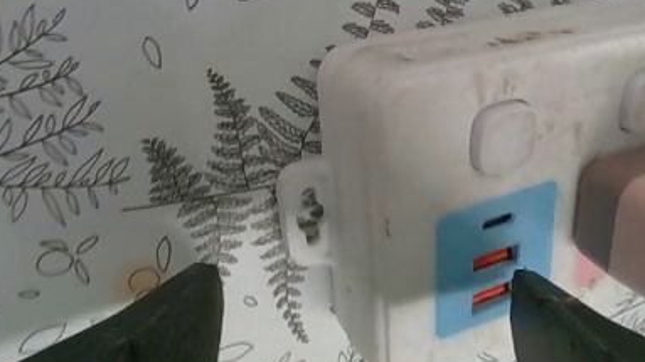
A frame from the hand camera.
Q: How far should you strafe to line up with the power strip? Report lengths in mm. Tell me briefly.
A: 19mm right to line up with the power strip.
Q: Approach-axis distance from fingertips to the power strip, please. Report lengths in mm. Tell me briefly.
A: 15mm more.
